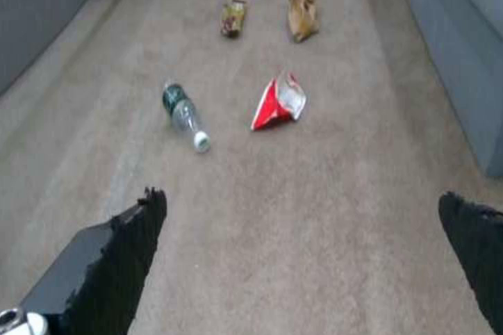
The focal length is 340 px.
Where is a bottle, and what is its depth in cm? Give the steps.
Pixel: (183, 112)
Edge pixels: (172, 124), (197, 112)
Span in the image = √((197 − 172)² + (124 − 112)²) = 28 px
Real span ≈ 5.9 cm
Depth = focal length × real span ÷ span in the image = 340 × 5.9 ÷ 28 = 71.6 cm
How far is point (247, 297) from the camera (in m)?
0.527
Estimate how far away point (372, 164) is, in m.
0.664
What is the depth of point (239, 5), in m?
1.140
